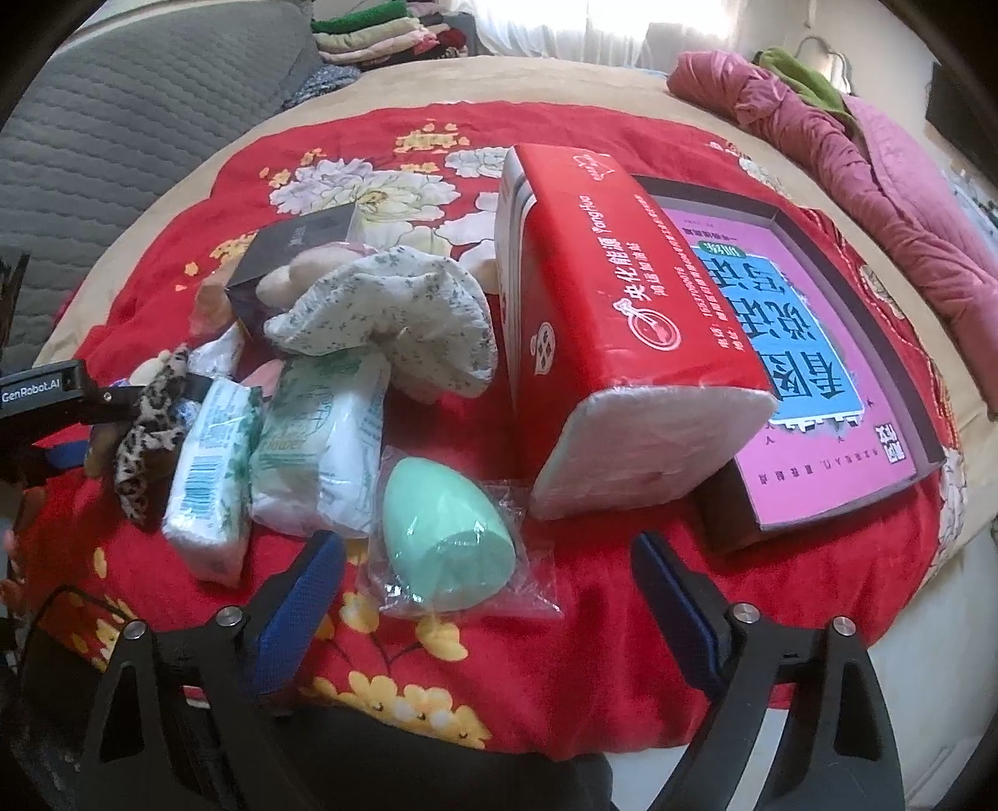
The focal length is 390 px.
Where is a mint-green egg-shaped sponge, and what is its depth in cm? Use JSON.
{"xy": [448, 541], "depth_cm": 10.9}
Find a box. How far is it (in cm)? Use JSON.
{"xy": [639, 384], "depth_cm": 8.8}
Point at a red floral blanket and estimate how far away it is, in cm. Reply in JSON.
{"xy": [591, 680], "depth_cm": 12.3}
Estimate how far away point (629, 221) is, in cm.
13.1
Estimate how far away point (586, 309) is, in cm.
10.2
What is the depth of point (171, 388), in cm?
14.6
